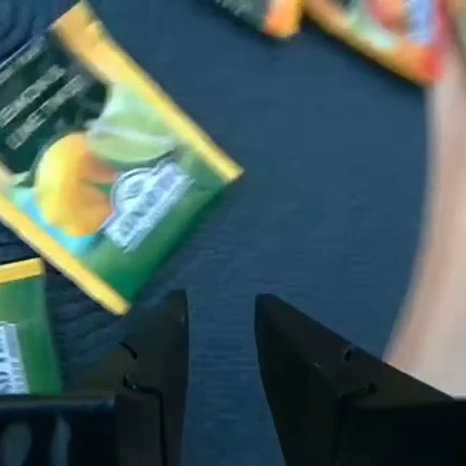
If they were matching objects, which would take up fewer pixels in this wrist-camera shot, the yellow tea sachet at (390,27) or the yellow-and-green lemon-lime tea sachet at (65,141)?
the yellow tea sachet
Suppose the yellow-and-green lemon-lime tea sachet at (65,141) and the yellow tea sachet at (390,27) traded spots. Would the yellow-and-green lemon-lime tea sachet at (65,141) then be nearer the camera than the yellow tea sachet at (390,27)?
no
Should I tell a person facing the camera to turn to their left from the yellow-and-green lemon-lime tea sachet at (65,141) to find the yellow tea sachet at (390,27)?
yes
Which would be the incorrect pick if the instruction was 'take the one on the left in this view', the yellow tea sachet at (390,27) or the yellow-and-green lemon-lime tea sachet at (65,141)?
the yellow tea sachet
